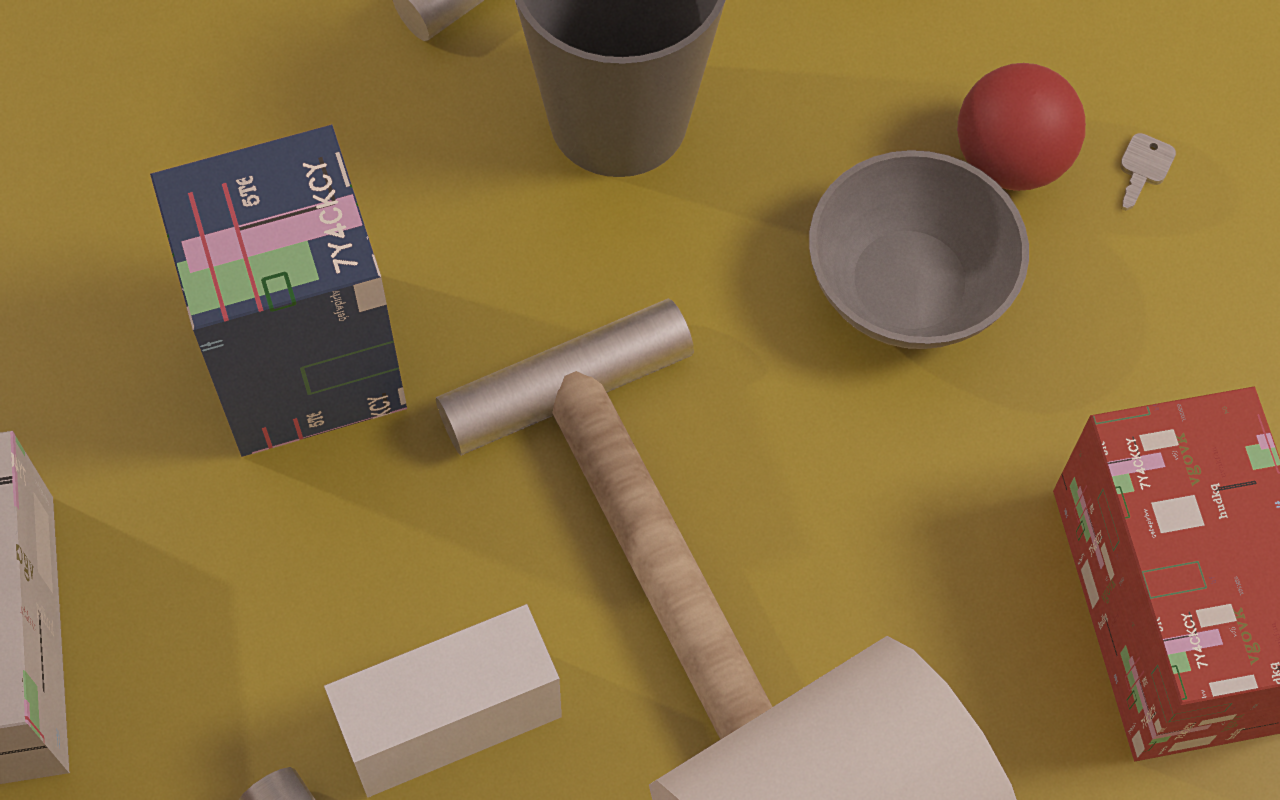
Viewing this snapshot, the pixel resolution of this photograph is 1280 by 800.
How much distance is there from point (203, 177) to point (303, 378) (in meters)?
0.092

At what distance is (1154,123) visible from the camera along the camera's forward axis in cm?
100.1

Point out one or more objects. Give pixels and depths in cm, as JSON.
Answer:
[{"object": "box", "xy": [1181, 566], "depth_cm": 82.3}, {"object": "hammer", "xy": [621, 483], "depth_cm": 89.3}]

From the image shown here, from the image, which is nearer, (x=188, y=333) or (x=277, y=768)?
(x=277, y=768)

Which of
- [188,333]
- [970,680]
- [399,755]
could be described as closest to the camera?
[399,755]

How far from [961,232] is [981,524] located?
0.137 m

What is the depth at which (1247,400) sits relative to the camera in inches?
33.60

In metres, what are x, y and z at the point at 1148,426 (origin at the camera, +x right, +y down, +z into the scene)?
(0.200, 0.010, 0.848)

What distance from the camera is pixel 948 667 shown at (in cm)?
88.8

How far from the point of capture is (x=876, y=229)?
0.967 metres

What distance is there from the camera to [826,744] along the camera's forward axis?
17.28 inches

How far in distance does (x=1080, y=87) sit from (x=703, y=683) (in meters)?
0.349

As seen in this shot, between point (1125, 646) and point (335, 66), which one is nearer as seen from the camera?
point (1125, 646)

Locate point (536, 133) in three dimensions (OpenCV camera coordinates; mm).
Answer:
(-48, -123, 994)

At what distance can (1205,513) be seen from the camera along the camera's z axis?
833 millimetres

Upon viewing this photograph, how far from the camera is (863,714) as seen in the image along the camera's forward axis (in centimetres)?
44.2

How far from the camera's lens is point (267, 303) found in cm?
81.8

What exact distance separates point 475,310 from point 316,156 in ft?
0.439
